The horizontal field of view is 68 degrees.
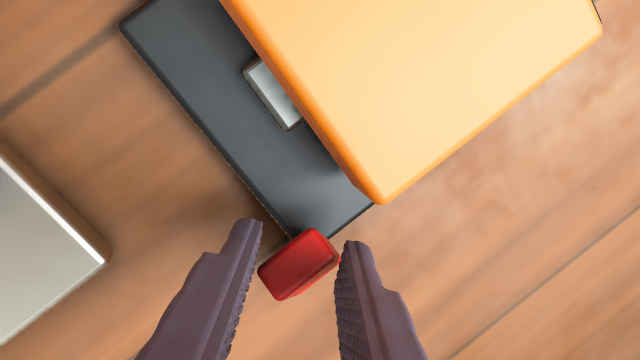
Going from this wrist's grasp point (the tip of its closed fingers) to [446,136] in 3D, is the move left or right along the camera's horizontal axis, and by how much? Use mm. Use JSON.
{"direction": "right", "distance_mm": 59}

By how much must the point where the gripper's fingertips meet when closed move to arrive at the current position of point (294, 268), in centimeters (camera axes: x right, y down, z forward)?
(-0.1, 0.2, -1.7)

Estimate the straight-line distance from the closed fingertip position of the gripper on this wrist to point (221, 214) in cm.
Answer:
5.6

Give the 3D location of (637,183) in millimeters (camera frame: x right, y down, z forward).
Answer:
(199, 2, 297)

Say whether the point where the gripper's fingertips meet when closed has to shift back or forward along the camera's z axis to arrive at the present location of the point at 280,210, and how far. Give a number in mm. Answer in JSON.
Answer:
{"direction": "forward", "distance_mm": 28}

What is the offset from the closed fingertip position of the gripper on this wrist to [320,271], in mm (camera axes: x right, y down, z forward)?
(9, 4, -15)

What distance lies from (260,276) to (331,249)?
0.100ft

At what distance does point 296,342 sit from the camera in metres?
0.27

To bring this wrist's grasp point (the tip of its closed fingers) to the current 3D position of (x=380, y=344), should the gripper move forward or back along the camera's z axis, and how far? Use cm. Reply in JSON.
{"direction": "back", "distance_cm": 8.1}

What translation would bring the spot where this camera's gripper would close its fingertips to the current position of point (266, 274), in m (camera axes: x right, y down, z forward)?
(-0.012, 0.005, -0.016)

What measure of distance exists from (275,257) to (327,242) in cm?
2.7

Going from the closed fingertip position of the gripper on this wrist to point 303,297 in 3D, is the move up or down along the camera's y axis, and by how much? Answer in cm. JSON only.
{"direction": "down", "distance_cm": 3.2}

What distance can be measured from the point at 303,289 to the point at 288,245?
37 millimetres

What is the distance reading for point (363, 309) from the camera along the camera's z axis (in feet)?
0.47

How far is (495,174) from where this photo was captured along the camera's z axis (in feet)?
0.89

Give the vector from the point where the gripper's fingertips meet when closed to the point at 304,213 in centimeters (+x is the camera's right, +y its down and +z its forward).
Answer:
(0.1, -1.6, 3.1)

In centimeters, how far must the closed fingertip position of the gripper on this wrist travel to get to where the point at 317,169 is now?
4.7

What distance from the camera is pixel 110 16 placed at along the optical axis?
8.21 inches

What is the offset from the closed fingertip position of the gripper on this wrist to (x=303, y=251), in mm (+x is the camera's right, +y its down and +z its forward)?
(2, -4, -16)

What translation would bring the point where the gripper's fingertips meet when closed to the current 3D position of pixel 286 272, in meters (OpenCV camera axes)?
(-0.004, 0.004, -0.017)
